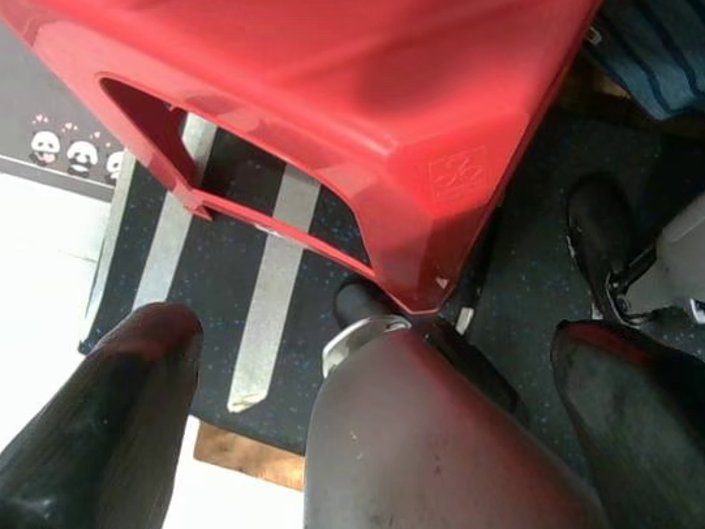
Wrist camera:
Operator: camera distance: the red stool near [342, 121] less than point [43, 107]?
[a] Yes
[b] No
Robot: a
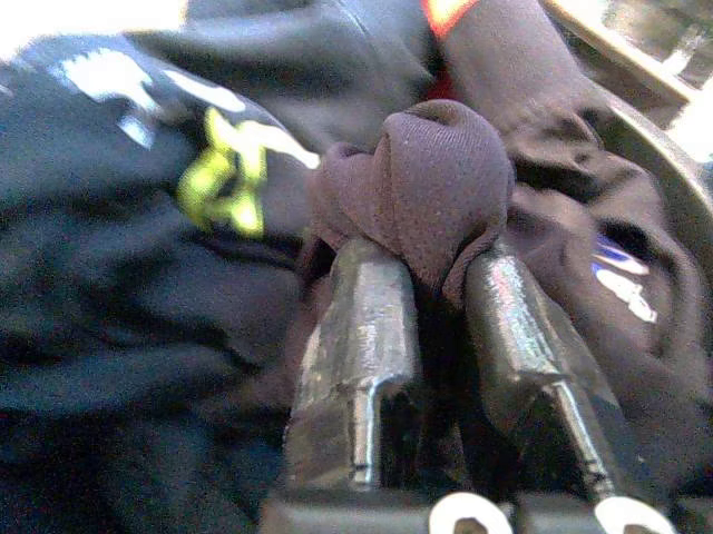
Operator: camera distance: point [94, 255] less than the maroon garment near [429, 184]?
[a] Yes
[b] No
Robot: b
